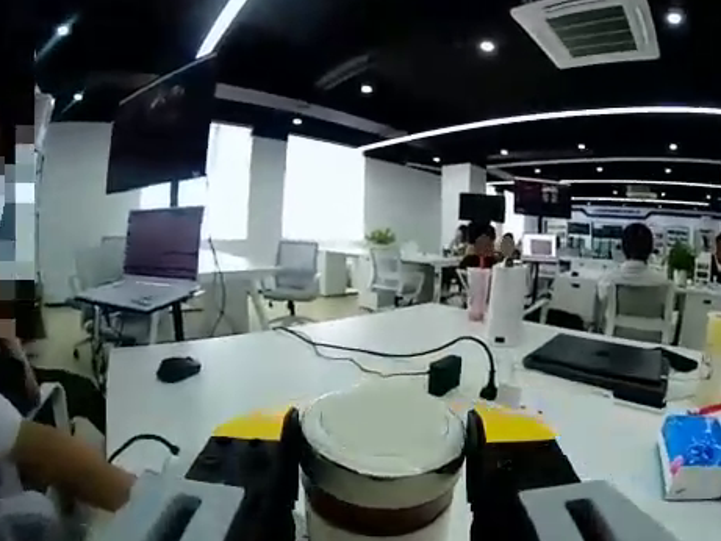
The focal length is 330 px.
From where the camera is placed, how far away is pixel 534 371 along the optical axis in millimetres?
625

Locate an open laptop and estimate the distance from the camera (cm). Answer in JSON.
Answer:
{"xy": [158, 255], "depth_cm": 90.4}

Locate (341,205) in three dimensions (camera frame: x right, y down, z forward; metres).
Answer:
(-0.329, -1.128, 5.667)

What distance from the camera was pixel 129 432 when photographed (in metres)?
0.35

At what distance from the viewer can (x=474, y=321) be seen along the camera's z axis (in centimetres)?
107.3

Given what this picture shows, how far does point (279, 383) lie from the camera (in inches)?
23.15

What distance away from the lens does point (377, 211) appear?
5954 millimetres

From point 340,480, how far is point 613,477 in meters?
0.42

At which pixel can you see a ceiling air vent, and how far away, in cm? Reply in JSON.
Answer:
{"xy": [593, 27], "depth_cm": 135.6}

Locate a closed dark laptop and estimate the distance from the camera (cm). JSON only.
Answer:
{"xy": [609, 360], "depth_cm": 55.4}

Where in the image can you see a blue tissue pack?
[713, 457]

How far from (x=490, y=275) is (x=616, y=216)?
18.144ft

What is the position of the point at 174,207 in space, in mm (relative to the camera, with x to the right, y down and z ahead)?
(-592, -196, 914)

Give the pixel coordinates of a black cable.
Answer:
(377, 354)

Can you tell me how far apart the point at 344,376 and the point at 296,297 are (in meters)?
2.58

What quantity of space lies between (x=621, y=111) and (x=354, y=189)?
4489 mm

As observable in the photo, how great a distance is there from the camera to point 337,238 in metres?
5.63

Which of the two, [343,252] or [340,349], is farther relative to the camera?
[343,252]

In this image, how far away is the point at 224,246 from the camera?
4.40 m

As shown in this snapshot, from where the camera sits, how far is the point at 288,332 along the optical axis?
0.90m

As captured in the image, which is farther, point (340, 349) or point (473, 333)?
point (473, 333)

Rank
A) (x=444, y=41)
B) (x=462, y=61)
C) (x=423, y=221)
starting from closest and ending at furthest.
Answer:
(x=444, y=41), (x=462, y=61), (x=423, y=221)

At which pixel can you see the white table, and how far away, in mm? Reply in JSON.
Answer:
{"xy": [330, 368], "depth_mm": 676}
